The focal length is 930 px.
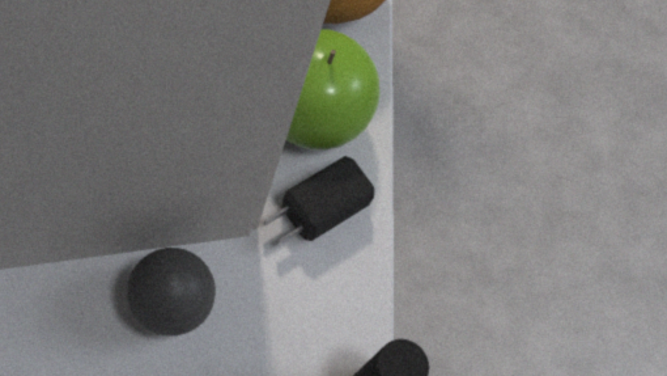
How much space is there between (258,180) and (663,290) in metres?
1.00

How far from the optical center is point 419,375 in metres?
0.41

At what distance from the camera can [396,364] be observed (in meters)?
0.41

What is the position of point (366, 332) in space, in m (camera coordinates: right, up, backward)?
(0.017, -0.074, -0.479)

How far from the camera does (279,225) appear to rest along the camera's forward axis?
1.614ft

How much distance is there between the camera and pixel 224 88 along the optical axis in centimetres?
32.8

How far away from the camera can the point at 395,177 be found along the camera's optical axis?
126.7 centimetres

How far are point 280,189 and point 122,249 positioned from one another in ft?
0.30

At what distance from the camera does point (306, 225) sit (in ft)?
1.55

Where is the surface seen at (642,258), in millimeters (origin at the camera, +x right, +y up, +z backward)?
(423, -97, -1289)

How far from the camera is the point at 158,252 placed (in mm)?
439

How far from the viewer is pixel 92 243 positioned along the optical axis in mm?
447

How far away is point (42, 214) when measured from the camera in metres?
0.40

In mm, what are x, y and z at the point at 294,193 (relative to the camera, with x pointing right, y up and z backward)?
(-20, -3, -477)
